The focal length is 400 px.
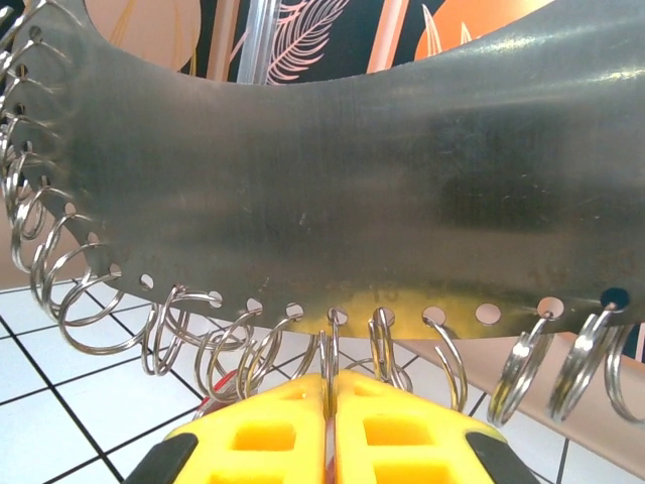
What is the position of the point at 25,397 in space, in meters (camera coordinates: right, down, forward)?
(-0.262, 0.134, 0.348)

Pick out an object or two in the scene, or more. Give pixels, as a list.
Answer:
- band (353, 182)

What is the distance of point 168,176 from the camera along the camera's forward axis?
88mm

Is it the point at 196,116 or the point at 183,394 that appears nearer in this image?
the point at 196,116

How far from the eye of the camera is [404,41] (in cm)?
58.9

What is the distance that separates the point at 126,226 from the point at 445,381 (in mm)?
520

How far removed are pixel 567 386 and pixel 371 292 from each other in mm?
39

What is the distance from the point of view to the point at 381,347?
0.286 ft

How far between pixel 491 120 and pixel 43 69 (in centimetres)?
9.7

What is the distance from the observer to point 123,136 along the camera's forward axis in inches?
3.48

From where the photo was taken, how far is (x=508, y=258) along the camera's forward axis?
0.070 m

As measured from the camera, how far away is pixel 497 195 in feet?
0.223

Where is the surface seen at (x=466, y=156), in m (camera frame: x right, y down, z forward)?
(0.025, -0.015, 0.068)

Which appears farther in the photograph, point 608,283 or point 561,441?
point 561,441

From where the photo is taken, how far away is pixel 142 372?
411 mm

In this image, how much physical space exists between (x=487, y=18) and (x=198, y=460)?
615mm

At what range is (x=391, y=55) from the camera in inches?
23.79
